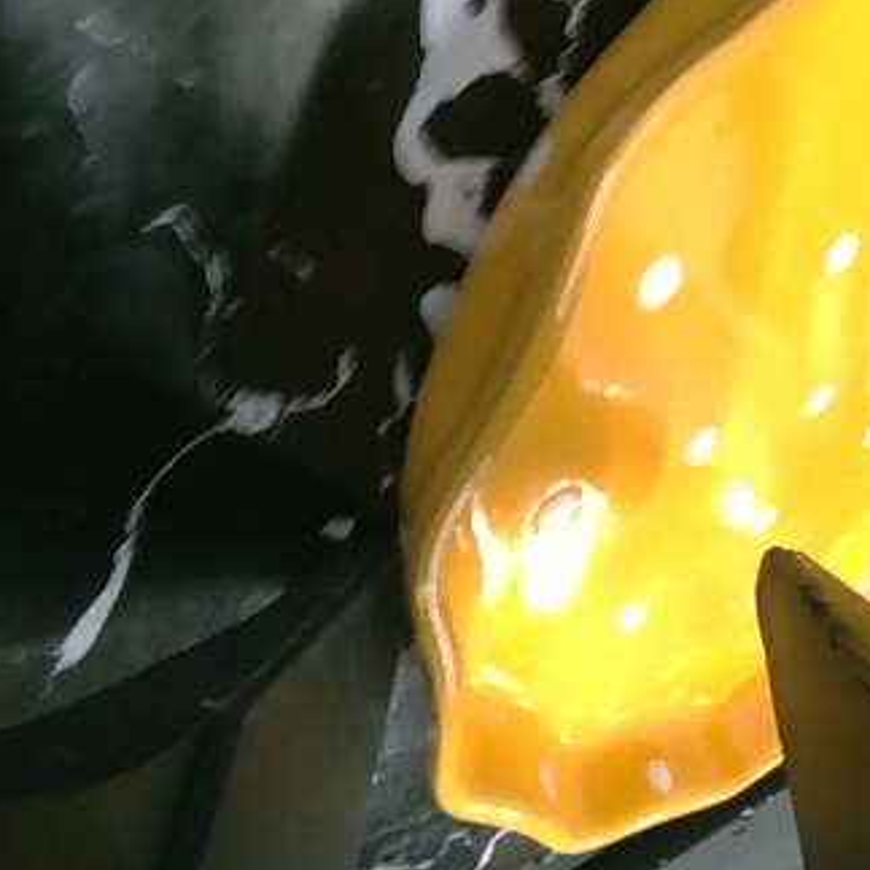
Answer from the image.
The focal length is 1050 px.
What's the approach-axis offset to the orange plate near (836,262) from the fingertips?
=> 4.3 centimetres
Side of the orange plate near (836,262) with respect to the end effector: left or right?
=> right
